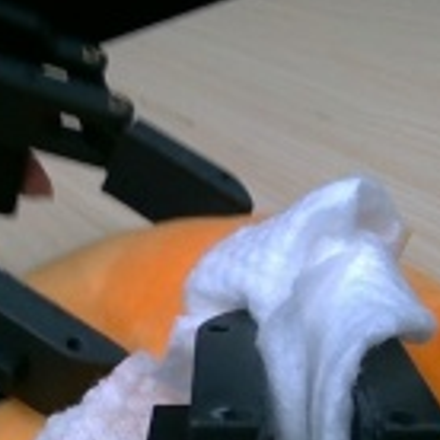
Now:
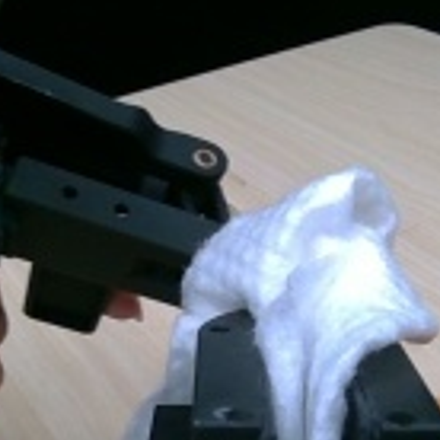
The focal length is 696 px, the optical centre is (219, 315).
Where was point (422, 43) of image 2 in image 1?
out of view
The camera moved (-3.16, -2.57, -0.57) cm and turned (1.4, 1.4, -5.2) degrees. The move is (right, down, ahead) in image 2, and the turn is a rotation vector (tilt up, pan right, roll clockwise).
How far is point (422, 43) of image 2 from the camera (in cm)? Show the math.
Same point in image 1: out of view, so can't triangulate
Depth: about 61.7 cm
